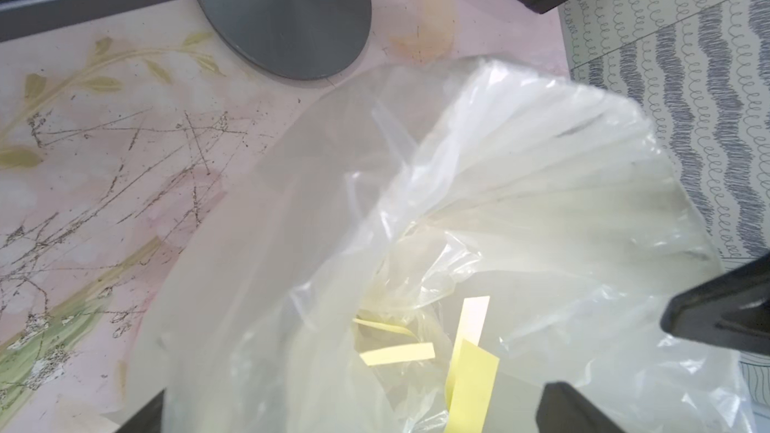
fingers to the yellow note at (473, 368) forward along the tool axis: 11.0 cm
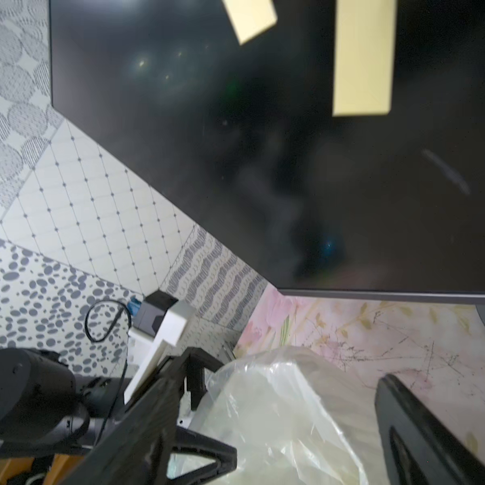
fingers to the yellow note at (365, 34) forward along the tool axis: 5.1 cm
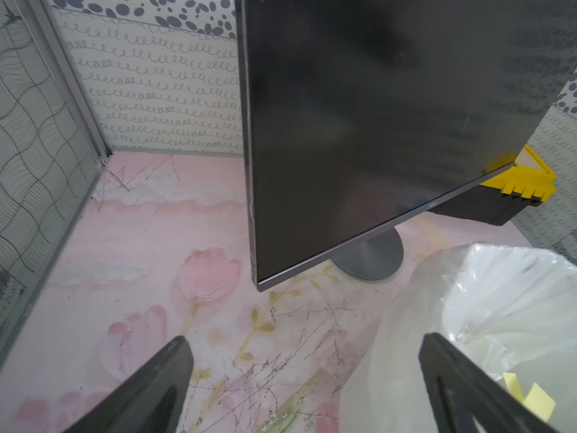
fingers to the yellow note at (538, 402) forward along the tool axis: 6.5 cm
